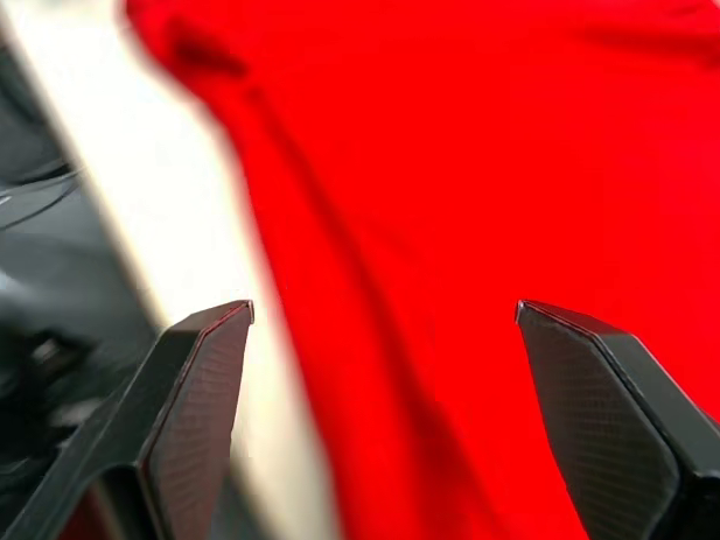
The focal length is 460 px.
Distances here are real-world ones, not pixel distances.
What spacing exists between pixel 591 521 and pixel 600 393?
23mm

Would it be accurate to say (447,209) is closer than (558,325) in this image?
No

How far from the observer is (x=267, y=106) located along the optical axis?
9.37 inches

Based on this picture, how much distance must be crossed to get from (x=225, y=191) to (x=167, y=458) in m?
0.176

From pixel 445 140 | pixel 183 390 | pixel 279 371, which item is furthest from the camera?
pixel 445 140

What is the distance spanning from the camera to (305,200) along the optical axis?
0.206m

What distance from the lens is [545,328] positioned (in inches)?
3.51

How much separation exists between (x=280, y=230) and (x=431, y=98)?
0.111 metres

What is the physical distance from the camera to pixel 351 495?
14.3 centimetres

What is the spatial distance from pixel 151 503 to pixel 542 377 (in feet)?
0.236

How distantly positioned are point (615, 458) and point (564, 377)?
1.7cm

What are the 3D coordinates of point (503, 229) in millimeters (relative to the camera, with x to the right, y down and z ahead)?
(61, -17, 195)

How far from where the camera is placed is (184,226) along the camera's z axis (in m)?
0.211

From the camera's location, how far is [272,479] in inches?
5.89

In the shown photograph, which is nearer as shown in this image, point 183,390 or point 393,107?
point 183,390

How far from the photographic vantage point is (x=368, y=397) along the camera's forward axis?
0.514 feet

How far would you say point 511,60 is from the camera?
10.05 inches

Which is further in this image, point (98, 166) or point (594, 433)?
point (98, 166)

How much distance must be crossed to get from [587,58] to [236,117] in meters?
0.196

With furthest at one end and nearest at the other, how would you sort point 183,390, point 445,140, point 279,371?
point 445,140
point 279,371
point 183,390

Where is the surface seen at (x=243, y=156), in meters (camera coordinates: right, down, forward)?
(-0.058, -0.056, 0.227)

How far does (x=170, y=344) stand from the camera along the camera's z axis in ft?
0.235

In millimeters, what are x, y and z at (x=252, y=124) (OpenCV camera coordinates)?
(-56, -75, 236)
